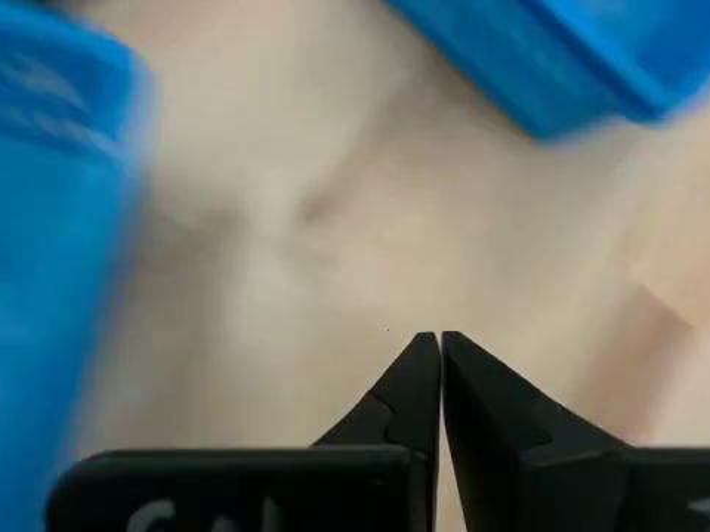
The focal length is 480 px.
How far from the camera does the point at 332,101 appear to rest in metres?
0.15

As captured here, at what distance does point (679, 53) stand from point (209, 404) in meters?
0.16

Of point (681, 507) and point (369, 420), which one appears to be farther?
point (369, 420)

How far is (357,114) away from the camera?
0.508 feet

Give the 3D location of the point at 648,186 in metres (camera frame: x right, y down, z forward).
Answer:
(0.101, -0.027, 0.156)

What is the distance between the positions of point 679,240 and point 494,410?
0.13 m

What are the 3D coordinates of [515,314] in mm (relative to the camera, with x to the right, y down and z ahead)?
(51, 15, 148)

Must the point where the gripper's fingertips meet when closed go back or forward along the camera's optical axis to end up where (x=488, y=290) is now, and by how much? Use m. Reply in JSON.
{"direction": "forward", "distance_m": 0.041}

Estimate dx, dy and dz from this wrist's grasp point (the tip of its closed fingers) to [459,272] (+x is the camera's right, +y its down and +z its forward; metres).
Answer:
(0.014, -0.018, 0.041)

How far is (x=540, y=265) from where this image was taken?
5.93 inches

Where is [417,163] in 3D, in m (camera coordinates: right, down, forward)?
(0.021, -0.033, 0.154)

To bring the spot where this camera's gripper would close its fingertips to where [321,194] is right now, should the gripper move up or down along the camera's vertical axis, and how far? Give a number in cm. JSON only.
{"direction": "up", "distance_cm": 4.2}

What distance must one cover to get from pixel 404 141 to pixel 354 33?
4.0cm

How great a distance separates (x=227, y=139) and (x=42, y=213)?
2.20 inches

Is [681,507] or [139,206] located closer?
[681,507]

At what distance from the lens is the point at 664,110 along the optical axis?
0.11m

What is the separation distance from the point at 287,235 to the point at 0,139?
0.09 meters

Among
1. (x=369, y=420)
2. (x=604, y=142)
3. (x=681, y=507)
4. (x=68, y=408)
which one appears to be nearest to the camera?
(x=681, y=507)

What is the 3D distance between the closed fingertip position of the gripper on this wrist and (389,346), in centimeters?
3.8

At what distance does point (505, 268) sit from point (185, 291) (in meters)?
0.10

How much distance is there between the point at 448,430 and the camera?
9.2cm

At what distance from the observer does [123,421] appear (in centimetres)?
13.9

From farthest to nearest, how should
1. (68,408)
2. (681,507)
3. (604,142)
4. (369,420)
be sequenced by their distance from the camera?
(604,142) > (68,408) > (369,420) > (681,507)

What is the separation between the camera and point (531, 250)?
151mm

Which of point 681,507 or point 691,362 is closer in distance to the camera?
point 681,507

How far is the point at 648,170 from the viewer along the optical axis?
15.7 centimetres

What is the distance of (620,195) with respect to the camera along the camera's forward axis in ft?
0.51
